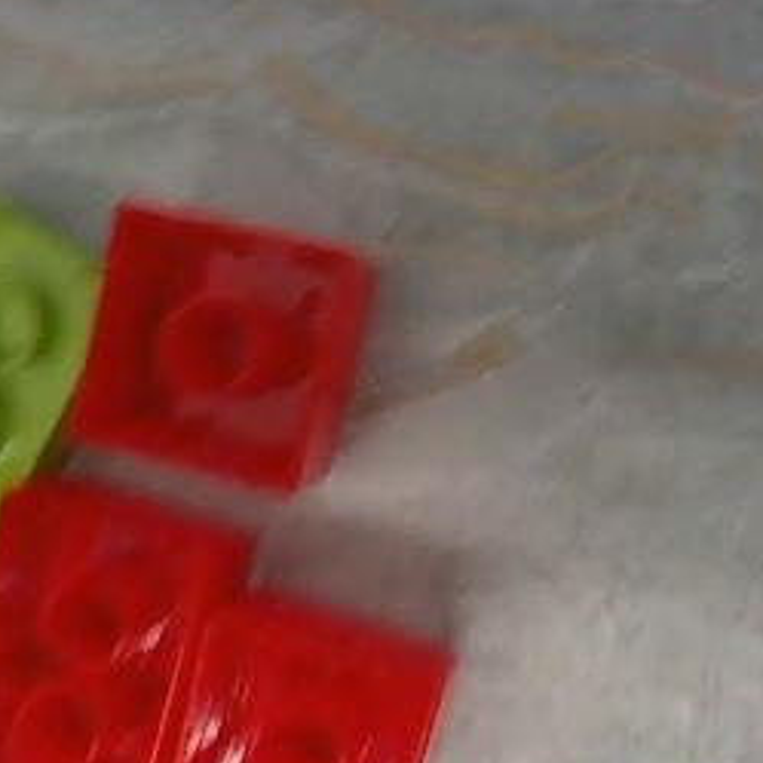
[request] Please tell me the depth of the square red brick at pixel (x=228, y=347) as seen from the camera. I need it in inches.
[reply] 6.1 inches
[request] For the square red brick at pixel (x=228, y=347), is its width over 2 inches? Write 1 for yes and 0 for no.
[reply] 0
